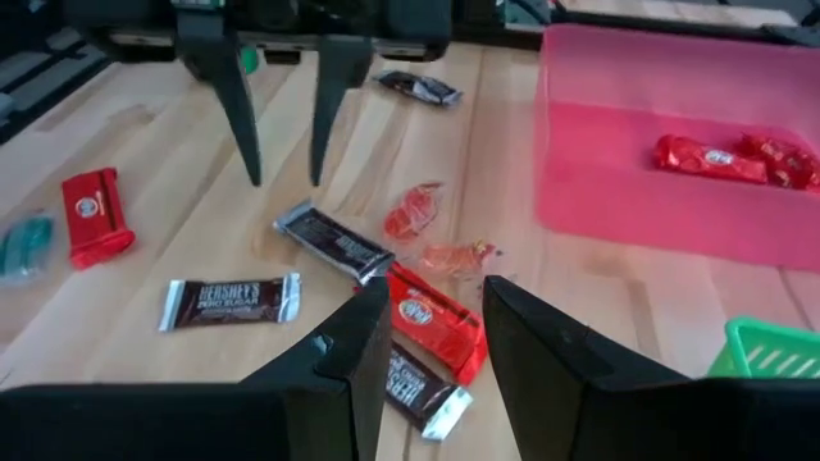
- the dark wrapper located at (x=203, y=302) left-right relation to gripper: left
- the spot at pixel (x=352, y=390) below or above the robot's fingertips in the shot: below
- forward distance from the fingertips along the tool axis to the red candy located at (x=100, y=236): 14.8 centimeters
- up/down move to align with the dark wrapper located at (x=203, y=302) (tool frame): down 6.9 centimeters
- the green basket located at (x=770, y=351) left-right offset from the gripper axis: right 15.0 centimeters
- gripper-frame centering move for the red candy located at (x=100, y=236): left 20.6 centimeters, down 4.1 centimeters
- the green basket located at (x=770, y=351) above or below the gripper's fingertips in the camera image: below
